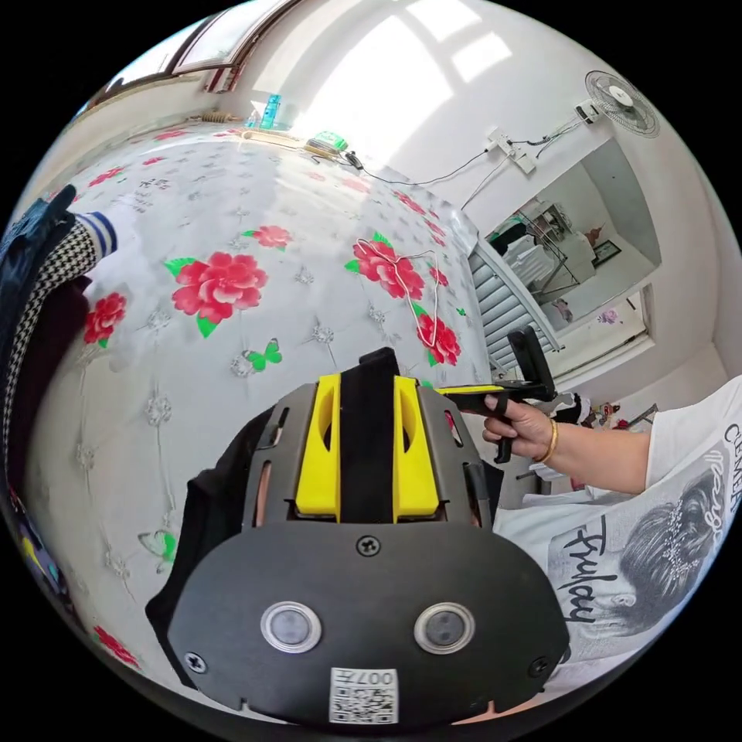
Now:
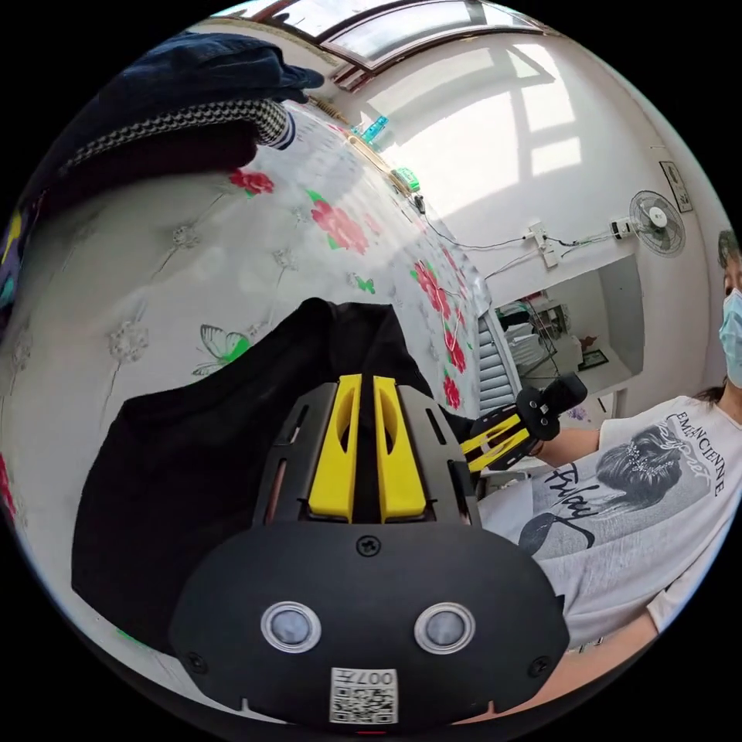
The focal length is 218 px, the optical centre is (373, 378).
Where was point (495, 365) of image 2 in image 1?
[504, 298]
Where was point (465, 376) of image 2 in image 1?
[461, 361]
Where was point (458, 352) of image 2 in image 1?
[445, 336]
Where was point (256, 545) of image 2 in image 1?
on the gripper
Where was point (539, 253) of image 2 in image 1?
[510, 162]
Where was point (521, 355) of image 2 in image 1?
[530, 272]
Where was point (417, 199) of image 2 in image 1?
[349, 156]
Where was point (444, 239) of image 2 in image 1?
[397, 185]
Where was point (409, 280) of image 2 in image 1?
[346, 279]
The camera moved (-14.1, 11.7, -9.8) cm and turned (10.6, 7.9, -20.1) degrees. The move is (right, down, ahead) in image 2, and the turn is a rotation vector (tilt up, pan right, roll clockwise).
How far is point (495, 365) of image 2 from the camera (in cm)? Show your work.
Same point in image 1: (504, 298)
Lens distortion: too large to triangulate
Depth ≈ 155.3 cm
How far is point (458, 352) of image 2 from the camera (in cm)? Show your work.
Same point in image 1: (445, 336)
Lens distortion: small
With the camera's turn undone = (445, 336) rotated by (-10.6, -7.9, 20.1) degrees = (416, 398)
Shift in y = 398 - 352 = 46 px
Pixels from centre = 398 - 378 = 20 px
Depth = (focal length · move down - pixels from centre · move ahead) / shift = (218 · 11.7 - 20 · (-9.8)) / 46 = (2550.6 - (-196)) / 46 = 2746.6 / 46 = 59.7 cm
